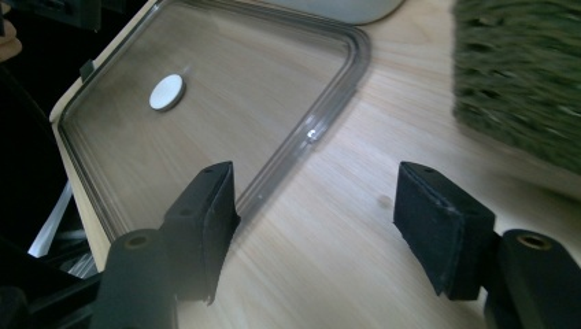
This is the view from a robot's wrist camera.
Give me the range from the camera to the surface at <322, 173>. About 15.5 cm
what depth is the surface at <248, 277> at About 14.8 cm
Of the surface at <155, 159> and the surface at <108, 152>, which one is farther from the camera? The surface at <108, 152>
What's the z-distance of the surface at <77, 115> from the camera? About 32.0 cm
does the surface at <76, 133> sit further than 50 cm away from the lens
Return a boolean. False
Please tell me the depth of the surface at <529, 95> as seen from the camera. About 9.5 cm
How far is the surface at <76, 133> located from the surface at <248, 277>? About 26.6 cm
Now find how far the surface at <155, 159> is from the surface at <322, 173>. About 13.6 cm
